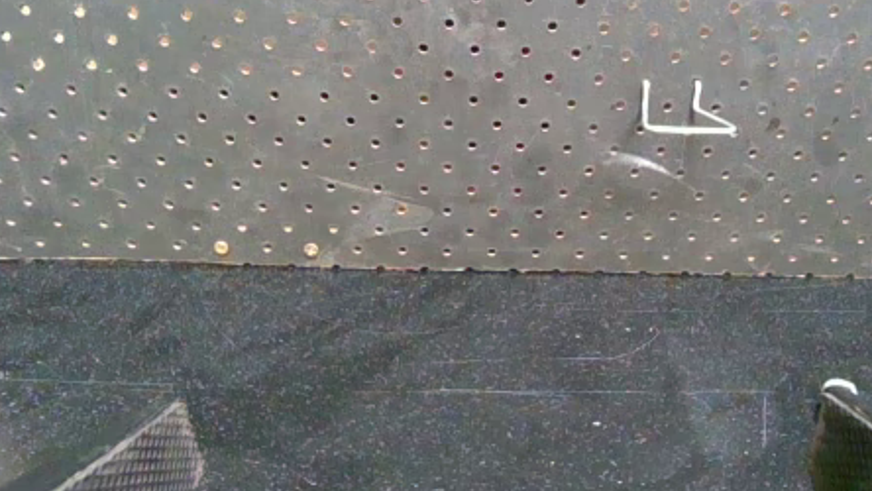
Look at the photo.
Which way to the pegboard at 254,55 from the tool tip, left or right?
Left.
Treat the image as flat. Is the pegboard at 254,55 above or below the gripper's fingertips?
Above.
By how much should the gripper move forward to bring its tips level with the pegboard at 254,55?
24.1 cm.
